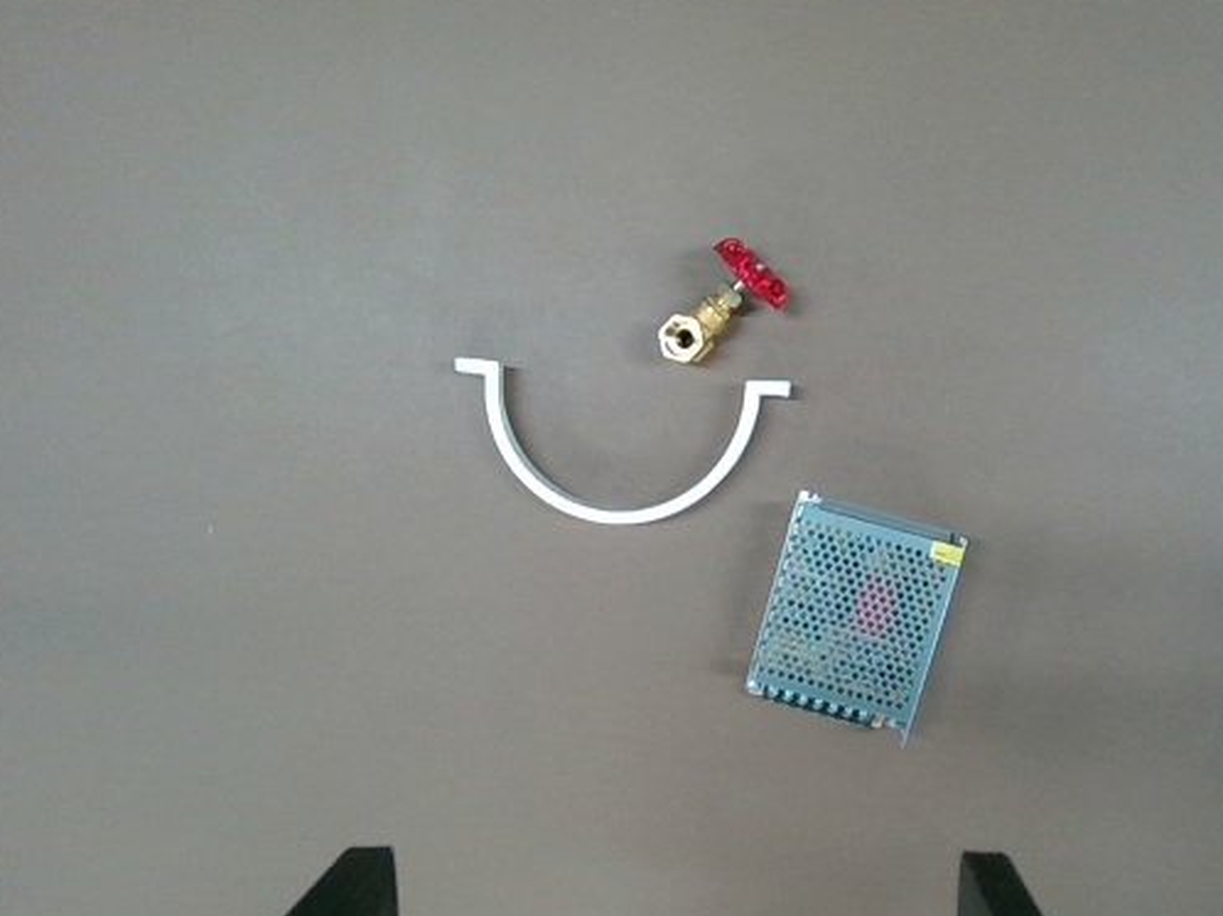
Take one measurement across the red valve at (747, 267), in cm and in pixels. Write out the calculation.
True size: about 4.9 cm
Opposite edges: (721, 241), (783, 303)
Apparent size = sqrt((783 - 721)^2 + (303 - 241)^2) = 88 px
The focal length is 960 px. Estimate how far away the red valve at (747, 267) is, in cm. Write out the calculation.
Depth = focal length * true size / apparent size = 960 * 4.9 / 88 = 53.5 cm
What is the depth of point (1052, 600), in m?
0.59
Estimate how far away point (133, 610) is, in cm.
60.7
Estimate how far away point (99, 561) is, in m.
0.60
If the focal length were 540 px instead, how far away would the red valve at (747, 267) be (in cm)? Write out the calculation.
Depth = focal length * true size / apparent size = 540 * 4.9 / 88 = 30.1 cm
